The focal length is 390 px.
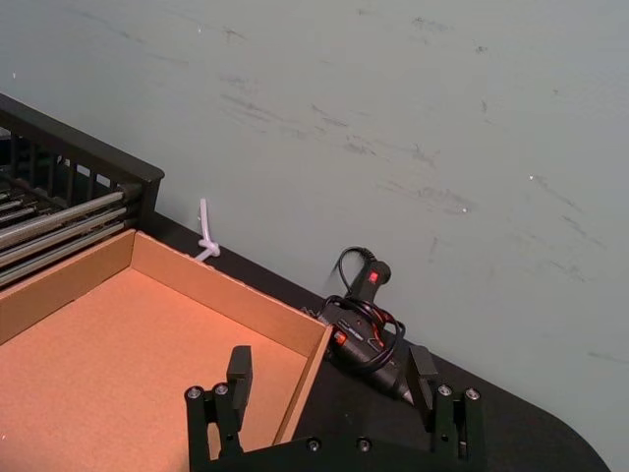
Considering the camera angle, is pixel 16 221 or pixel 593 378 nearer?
pixel 16 221

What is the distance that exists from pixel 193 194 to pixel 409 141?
0.253m

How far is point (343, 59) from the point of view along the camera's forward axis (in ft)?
1.165

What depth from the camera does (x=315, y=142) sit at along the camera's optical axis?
38.9 cm

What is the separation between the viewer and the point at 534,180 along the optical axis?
13.39 inches

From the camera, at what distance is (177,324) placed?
322mm

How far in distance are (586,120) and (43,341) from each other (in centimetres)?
44.5

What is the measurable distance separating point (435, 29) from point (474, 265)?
21.9 centimetres

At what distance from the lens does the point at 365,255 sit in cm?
41.3

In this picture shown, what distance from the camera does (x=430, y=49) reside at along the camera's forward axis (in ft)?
1.084

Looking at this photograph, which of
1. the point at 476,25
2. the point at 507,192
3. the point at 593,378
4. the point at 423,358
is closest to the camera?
the point at 423,358

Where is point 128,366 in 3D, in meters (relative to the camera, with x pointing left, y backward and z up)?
(0.134, -0.272, -0.088)

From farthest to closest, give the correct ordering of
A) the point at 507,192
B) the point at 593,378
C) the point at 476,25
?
1. the point at 593,378
2. the point at 507,192
3. the point at 476,25

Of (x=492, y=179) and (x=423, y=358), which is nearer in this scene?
(x=423, y=358)

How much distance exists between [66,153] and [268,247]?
217 mm

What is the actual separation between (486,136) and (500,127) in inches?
0.53

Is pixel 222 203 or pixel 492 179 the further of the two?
pixel 222 203

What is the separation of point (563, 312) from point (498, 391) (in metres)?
0.105

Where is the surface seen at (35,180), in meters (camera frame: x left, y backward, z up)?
(0.280, -0.382, 0.061)

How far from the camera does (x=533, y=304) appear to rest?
0.377 metres

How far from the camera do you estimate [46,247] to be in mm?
269

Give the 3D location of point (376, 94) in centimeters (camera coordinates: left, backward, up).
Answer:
(-5.5, -35.7, 13.6)

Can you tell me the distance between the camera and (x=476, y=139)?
34.4cm
